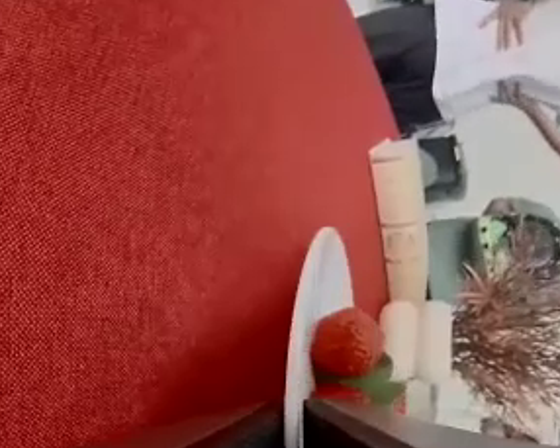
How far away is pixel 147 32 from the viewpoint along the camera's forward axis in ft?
0.241

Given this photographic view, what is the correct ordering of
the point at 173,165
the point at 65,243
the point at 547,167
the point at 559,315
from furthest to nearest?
the point at 547,167 > the point at 559,315 > the point at 173,165 > the point at 65,243

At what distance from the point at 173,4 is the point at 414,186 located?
0.989ft

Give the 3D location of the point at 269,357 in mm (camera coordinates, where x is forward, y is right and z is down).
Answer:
(112, -5, 54)

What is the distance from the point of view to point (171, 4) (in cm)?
8.1

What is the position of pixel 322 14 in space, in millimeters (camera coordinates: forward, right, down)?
(215, 32, -170)

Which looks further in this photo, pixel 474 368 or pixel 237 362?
pixel 474 368

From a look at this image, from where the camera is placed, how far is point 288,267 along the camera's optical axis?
0.140 m

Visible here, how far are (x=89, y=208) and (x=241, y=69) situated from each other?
0.084m

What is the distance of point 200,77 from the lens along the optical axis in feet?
0.302

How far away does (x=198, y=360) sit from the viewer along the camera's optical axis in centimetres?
8.0

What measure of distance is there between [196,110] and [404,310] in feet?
0.936

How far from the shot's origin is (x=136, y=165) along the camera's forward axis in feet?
0.228

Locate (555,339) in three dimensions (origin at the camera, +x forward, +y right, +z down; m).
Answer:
(0.186, 0.238, 0.094)

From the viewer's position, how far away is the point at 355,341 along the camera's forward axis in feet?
0.381

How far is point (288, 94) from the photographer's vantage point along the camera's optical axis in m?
0.148

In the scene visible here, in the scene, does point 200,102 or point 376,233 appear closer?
point 200,102

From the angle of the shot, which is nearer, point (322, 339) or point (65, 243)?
point (65, 243)

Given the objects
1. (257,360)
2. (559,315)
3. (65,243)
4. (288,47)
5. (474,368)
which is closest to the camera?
(65,243)

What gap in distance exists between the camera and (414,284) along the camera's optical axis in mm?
323

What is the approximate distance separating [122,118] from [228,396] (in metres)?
0.091

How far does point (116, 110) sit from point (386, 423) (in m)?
0.110
